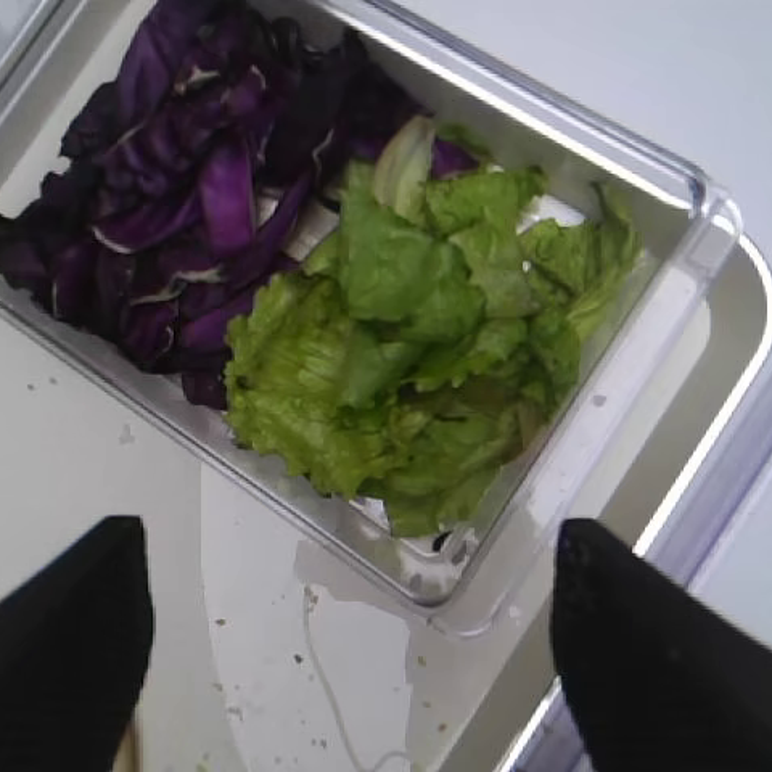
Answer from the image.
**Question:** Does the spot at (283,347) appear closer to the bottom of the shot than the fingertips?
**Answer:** No.

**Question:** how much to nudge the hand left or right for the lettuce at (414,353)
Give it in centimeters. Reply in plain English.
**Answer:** Probably 1.9 centimeters to the right.

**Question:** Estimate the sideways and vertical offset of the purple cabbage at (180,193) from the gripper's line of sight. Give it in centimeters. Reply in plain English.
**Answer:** 5.5 centimeters to the left and 3.1 centimeters up should do it.

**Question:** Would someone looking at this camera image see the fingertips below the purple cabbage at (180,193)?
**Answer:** Yes.

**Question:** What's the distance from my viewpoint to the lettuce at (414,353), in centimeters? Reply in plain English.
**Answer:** About 22.7 centimeters from the camera.

